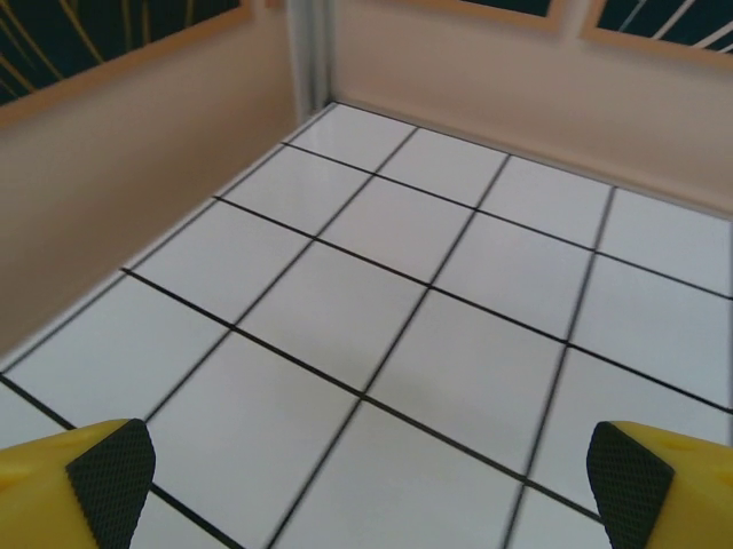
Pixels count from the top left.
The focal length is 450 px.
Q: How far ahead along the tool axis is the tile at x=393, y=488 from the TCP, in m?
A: 0.094
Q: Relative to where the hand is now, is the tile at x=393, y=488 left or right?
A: right
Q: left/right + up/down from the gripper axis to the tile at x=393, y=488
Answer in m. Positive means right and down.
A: (0.013, 0.133)
